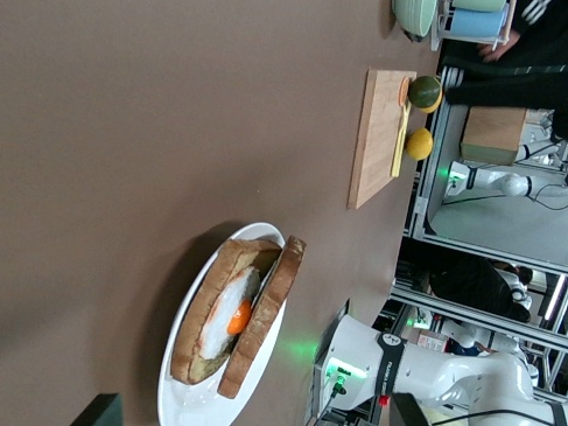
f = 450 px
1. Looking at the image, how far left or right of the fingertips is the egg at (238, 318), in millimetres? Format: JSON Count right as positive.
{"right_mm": -31}
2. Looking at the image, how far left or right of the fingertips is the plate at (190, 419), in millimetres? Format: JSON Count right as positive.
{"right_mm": -79}
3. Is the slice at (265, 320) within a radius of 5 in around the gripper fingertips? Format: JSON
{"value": false}
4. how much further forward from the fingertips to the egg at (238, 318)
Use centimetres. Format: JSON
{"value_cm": 22.2}
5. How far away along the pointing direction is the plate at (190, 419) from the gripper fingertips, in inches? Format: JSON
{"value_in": 9.6}
